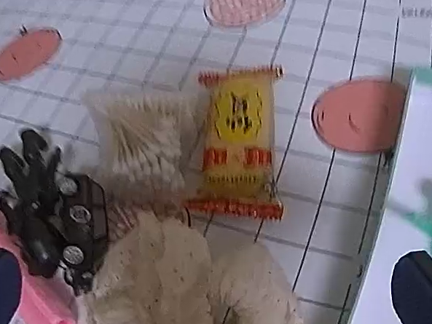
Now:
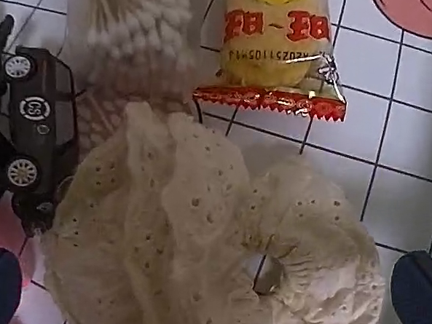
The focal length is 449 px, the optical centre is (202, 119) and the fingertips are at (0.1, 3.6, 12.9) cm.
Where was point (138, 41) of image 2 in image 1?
[146, 170]
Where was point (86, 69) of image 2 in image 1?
[112, 187]
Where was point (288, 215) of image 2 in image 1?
[238, 280]
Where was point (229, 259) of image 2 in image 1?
[196, 305]
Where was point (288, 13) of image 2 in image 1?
[244, 148]
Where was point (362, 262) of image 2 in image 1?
[288, 309]
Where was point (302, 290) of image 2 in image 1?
out of view
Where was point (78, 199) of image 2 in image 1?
[108, 272]
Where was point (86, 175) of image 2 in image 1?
[113, 257]
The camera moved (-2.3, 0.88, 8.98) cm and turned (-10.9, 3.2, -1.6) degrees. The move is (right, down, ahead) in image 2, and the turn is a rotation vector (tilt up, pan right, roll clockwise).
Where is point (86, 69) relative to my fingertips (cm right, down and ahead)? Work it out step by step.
Same point in image 1: (112, 187)
Lens distortion: too large to triangulate
Depth by eye ≈ 17.3 cm
Right of the camera = (x - centre x) × depth / focal length = (86 - 202) × 17.3 / 449 = -4.5 cm
Down from the camera = (y - centre y) × depth / focal length = (69 - 119) × 17.3 / 449 = -1.9 cm
From the fingertips = (right, down, depth) - fingertips = (-4.5, -1.9, 17.3) - (0.1, 3.6, 12.9) = (-4.6, -5.5, 4.4) cm
Would the fingertips close on that exact spot? no
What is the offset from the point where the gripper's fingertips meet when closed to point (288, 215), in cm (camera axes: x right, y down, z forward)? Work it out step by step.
Same point in image 1: (238, 280)
Lens distortion: small
Corrected for the turn = (238, 280) rotated by (10.9, -3.2, 1.6) degrees = (209, 189)
Shift in x = 209 - 288 = -79 px
Pixels from centre = 209 - 202 = 7 px
Depth = (focal length × move right - pixels from centre × move ahead) / shift = (449 × (-2.3) - 7 × 8.98) / (-79) = (-1032.7 - 62.86) / (-79) = -1095.56 / (-79) = 13.9 cm
Right of the camera = (x - centre x) × depth / focal length = (288 - 202) × 13.9 / 449 = 2.7 cm
Down from the camera = (y - centre y) × depth / focal length = (215 - 119) × 13.9 / 449 = 3.0 cm
From the fingertips = (right, down, depth) - fingertips = (2.7, 3.0, 13.9) - (0.1, 3.6, 12.9) = (2.6, -0.6, 1.0) cm
Would the fingertips close on that exact spot? maybe
